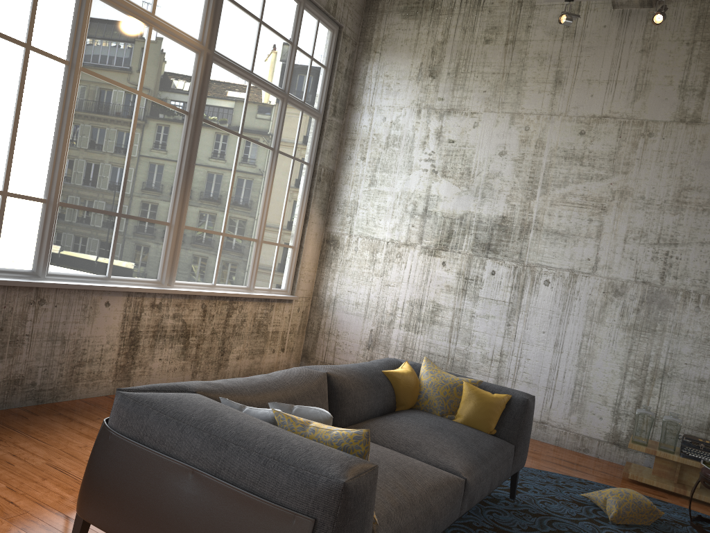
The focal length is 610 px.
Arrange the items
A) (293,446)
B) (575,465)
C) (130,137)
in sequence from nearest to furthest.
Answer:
(293,446) < (130,137) < (575,465)

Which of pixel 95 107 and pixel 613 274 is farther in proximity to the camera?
pixel 613 274

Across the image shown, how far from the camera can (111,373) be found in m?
5.38

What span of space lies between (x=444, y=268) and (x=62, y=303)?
4143 mm

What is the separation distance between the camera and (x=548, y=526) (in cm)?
423

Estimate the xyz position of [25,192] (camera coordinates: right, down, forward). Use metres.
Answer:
(-2.40, -0.68, 4.47)

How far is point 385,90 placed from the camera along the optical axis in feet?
25.3

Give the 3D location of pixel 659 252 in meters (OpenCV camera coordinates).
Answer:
(3.07, -0.34, 6.20)

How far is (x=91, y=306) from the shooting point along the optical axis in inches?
199

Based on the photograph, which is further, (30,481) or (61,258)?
(61,258)

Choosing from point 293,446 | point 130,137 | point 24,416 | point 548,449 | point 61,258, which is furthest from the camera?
point 548,449

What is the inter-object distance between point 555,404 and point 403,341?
6.16 feet

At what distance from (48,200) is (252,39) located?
280cm

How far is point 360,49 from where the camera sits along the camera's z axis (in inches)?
311

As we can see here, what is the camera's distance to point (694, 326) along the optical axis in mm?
6022

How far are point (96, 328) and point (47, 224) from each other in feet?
3.21

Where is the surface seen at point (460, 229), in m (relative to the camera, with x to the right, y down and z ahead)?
(1.23, -0.66, 7.17)

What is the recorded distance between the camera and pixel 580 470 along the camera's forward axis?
18.9 ft

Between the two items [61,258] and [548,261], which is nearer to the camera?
[61,258]

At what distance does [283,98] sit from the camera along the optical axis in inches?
271

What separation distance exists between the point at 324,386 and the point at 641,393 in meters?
4.01

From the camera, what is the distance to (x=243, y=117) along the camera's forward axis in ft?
20.9

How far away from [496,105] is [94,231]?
179 inches
